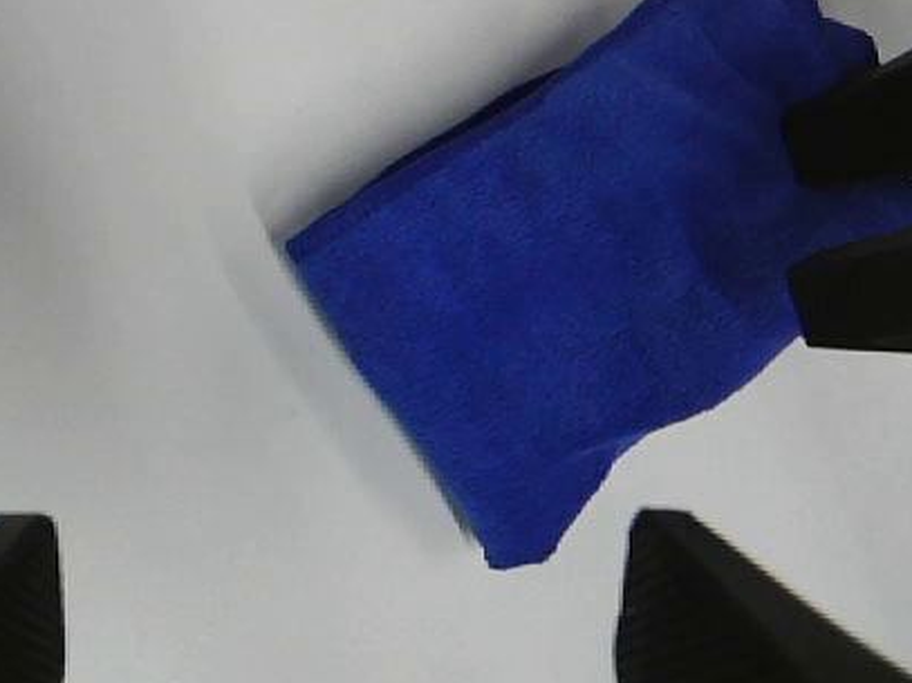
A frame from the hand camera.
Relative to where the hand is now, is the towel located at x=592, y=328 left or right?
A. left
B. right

B

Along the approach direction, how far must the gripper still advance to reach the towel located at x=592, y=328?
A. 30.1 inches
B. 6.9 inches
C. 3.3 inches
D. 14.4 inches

B

